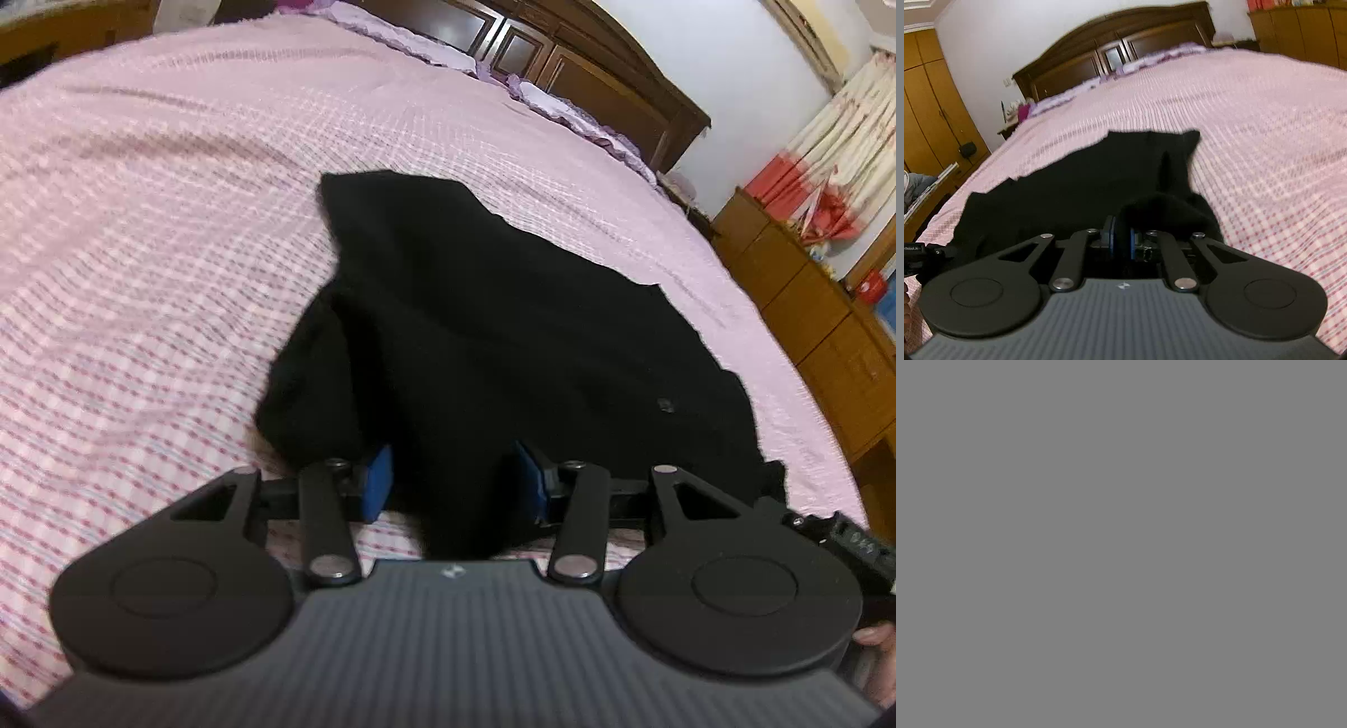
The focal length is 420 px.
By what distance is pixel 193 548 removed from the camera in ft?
0.199

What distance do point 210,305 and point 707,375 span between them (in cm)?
43.3

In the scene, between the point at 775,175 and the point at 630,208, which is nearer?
the point at 630,208

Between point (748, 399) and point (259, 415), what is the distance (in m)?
0.482

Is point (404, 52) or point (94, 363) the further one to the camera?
point (404, 52)

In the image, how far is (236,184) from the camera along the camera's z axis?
10.05 inches

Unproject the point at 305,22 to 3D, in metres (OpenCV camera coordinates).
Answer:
(-0.441, -0.966, 0.887)

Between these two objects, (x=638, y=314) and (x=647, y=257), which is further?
(x=647, y=257)

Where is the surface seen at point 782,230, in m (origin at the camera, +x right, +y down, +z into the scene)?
(1.822, -0.679, 1.748)

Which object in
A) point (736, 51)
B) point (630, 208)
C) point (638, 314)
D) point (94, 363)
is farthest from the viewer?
point (736, 51)

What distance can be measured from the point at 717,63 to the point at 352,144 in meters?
2.473

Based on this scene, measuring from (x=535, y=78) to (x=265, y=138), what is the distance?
6.119 ft

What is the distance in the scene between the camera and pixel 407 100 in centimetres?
63.5

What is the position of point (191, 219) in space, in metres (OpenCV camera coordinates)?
(-0.158, -0.079, 0.207)

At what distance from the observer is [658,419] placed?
243 mm

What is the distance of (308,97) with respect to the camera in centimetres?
42.9

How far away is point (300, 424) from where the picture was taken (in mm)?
129

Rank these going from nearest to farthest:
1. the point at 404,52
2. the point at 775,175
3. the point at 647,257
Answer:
the point at 647,257
the point at 404,52
the point at 775,175

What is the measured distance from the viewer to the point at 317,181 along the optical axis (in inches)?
11.68

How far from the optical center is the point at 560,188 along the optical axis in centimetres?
54.9

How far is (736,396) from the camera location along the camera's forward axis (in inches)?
15.22

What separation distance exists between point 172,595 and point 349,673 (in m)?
0.033
